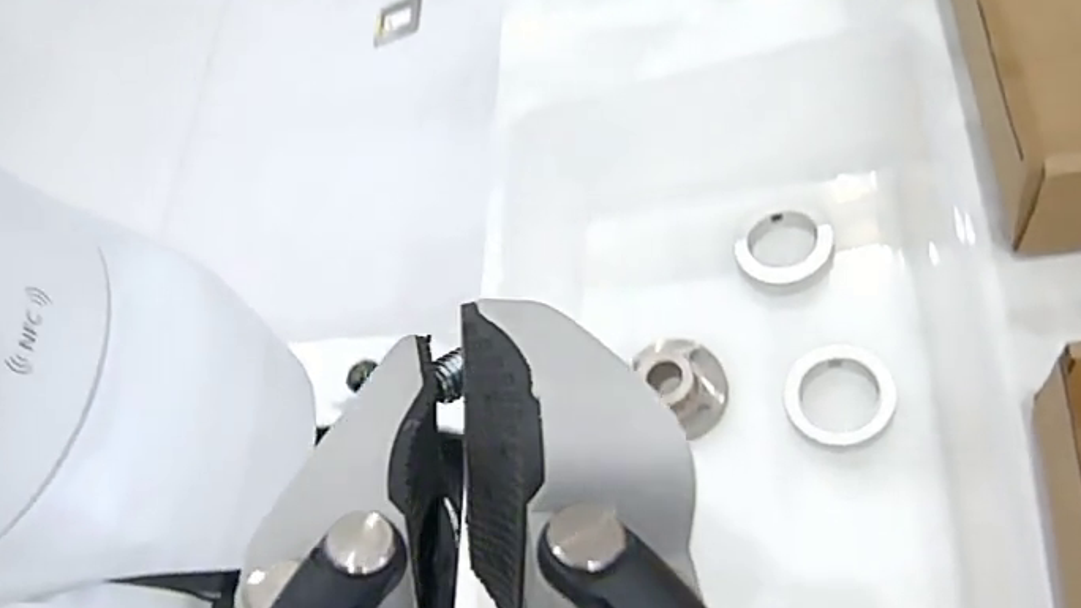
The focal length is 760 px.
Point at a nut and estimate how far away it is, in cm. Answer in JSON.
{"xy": [685, 384], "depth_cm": 38.0}
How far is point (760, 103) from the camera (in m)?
0.45
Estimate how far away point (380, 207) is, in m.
1.56
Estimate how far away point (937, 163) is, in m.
0.39
